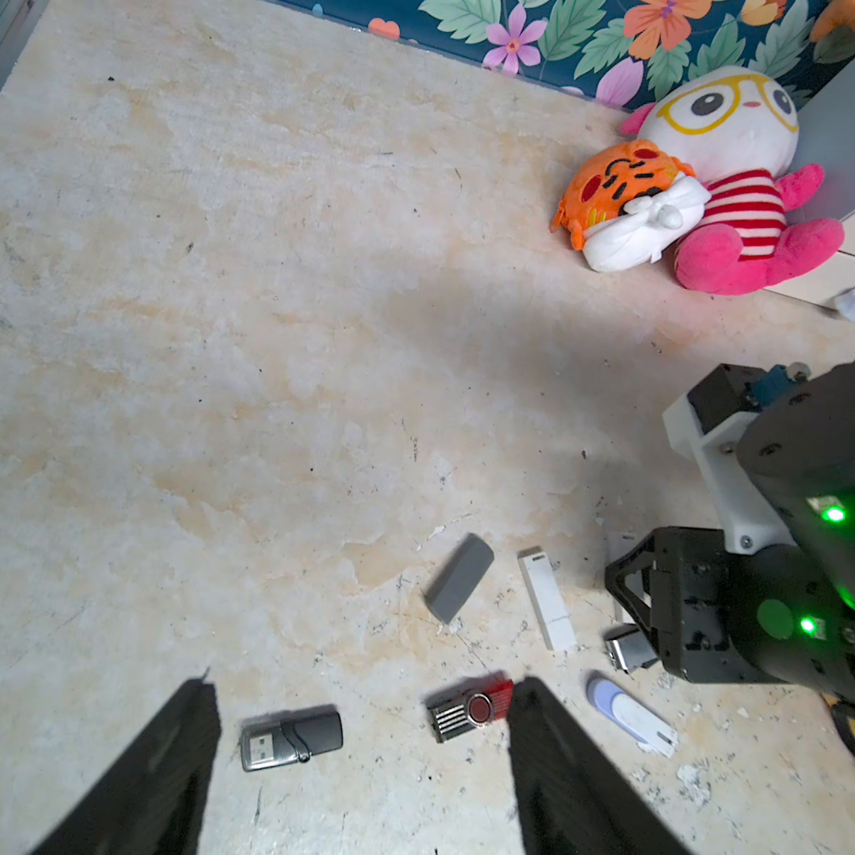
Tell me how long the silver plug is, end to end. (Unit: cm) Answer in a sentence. It comes to about 5.4 centimetres.
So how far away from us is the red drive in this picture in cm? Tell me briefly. Estimated at 27.6 centimetres.
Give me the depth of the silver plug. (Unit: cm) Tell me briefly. Estimated at 25.7 centimetres.
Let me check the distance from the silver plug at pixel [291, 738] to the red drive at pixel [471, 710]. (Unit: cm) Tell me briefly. About 10.2 centimetres.
